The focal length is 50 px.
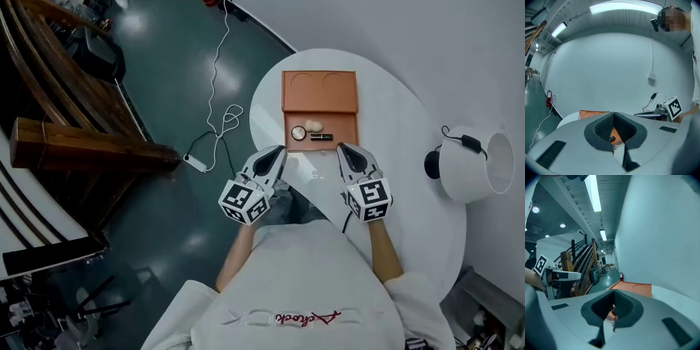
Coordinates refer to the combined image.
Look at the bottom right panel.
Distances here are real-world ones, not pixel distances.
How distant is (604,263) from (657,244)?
13.815 ft

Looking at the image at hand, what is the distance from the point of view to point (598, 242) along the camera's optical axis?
11.525 ft

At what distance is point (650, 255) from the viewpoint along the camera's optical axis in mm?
446

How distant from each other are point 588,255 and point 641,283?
7.431 ft

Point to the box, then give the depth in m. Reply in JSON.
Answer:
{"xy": [632, 288], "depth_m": 0.282}

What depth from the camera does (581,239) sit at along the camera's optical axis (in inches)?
152.28

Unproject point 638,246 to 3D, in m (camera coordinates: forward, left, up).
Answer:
(0.646, -0.360, 0.231)

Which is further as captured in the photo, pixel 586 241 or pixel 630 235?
pixel 586 241

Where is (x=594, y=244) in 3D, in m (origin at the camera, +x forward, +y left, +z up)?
(2.802, 1.011, 1.028)

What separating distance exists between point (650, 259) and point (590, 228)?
2.573m

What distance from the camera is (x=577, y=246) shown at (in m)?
3.141

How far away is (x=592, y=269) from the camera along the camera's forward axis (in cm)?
218.6

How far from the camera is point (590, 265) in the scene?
2.201m

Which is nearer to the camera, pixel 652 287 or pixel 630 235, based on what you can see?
pixel 652 287

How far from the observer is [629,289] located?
0.277 m

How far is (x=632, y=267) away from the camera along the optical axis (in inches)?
38.26

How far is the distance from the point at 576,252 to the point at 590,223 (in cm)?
221.4

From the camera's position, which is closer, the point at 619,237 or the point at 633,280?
the point at 633,280
